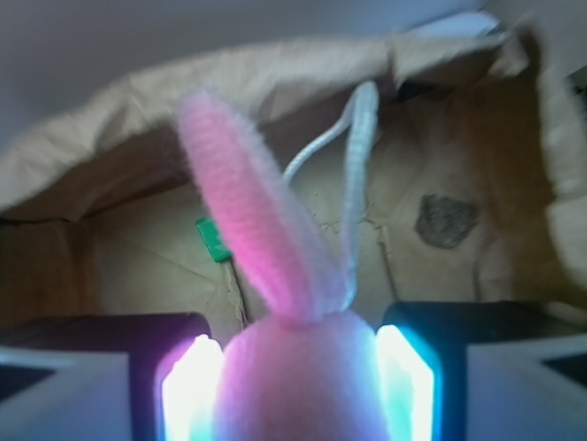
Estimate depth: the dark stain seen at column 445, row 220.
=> 19.5 centimetres
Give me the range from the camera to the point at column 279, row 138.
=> 21.7 centimetres
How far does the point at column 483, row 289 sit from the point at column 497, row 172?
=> 7.5 centimetres
